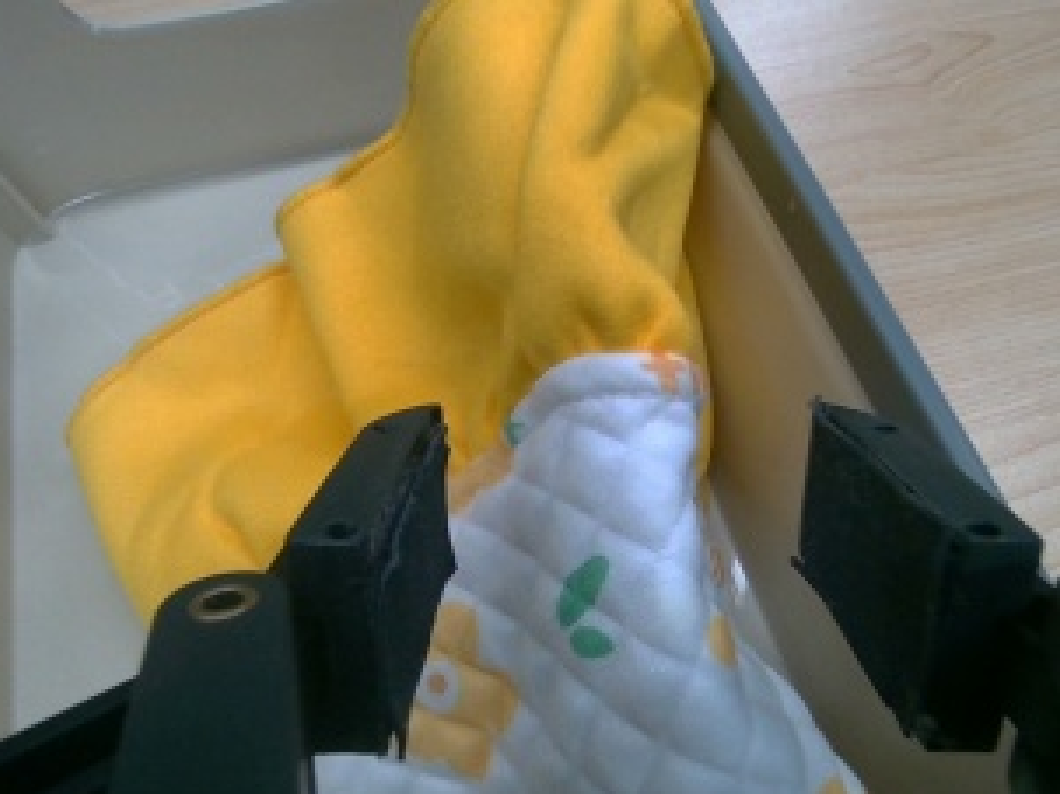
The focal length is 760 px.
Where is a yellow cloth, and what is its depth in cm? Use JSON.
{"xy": [484, 246], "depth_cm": 12.7}
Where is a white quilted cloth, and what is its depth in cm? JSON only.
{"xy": [606, 725], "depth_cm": 10.6}
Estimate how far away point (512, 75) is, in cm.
12.3
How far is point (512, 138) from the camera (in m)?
0.121
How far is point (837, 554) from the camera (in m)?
0.090
